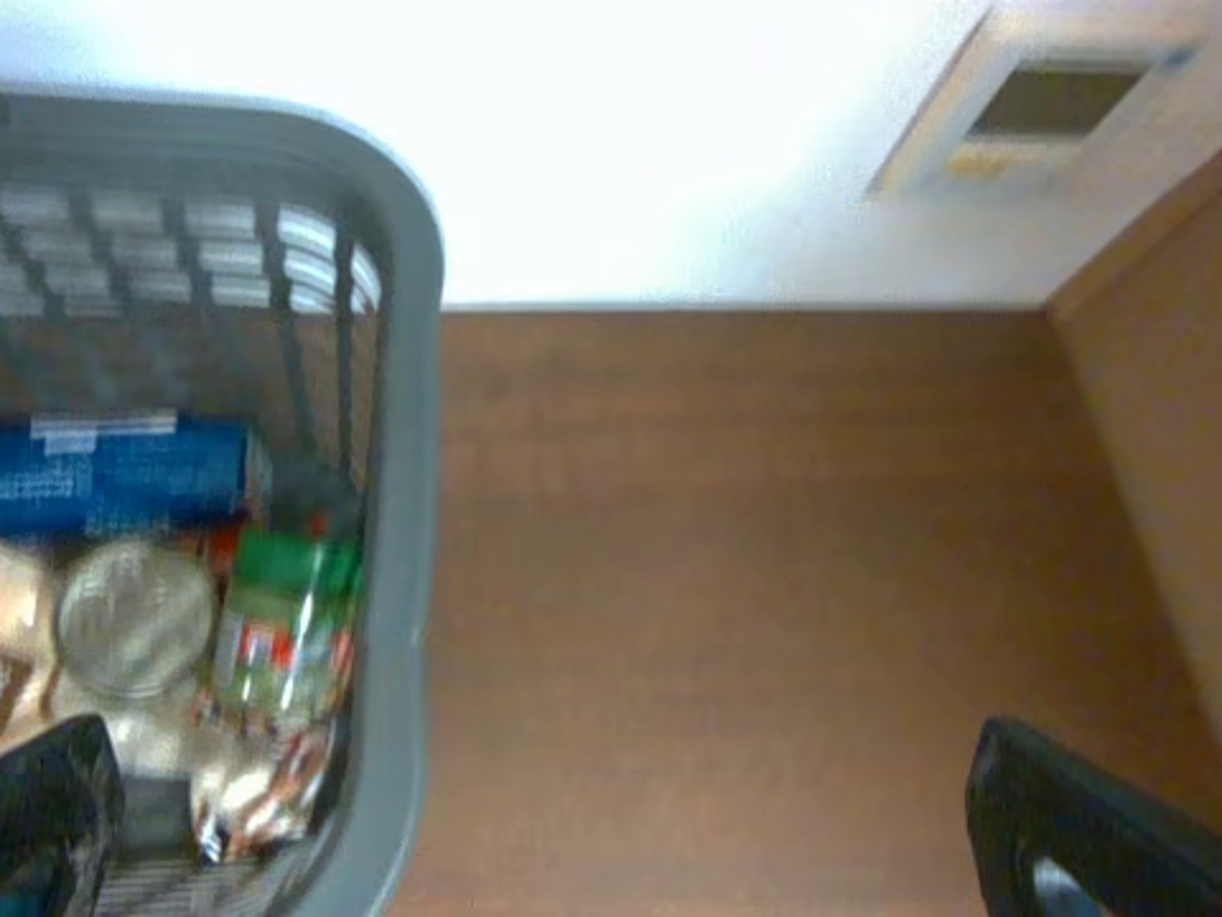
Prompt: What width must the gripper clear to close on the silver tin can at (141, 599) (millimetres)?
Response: Best guess: 71 mm.

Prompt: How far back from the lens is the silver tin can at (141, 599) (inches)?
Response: I'd say 15.9 in.

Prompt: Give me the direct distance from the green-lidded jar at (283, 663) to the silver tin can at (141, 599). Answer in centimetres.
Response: Approximately 7.9 cm.

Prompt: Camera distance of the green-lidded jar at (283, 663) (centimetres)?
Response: Maybe 39.6 cm.

